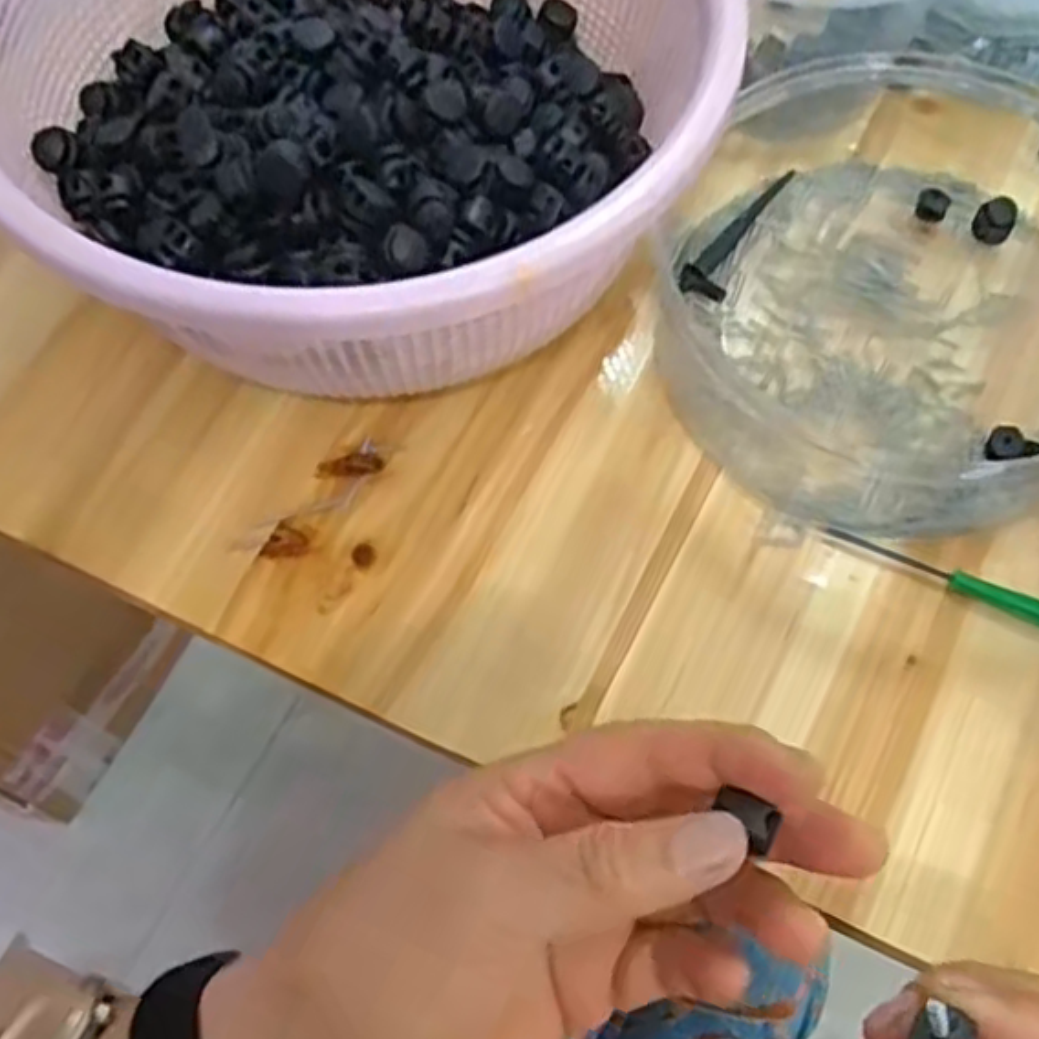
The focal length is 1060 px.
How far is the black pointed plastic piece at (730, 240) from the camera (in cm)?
45.1
